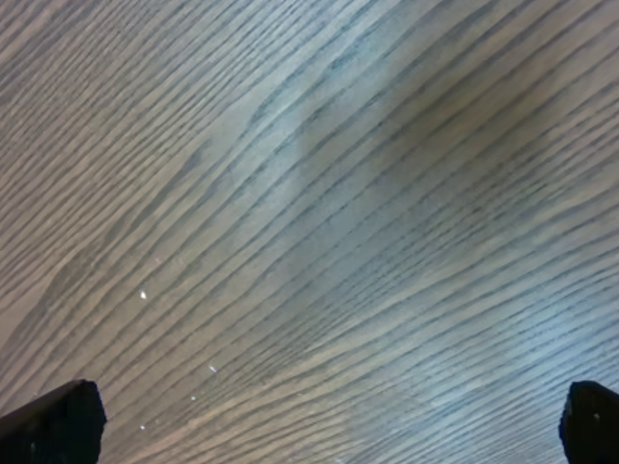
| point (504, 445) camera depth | 27.0 cm |
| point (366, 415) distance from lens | 27.8 cm |
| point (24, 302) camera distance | 29.1 cm |
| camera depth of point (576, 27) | 19.6 cm |
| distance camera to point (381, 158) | 22.7 cm |
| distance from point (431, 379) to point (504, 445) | 6.0 cm |
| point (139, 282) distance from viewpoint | 27.3 cm |
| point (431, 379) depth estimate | 26.3 cm |
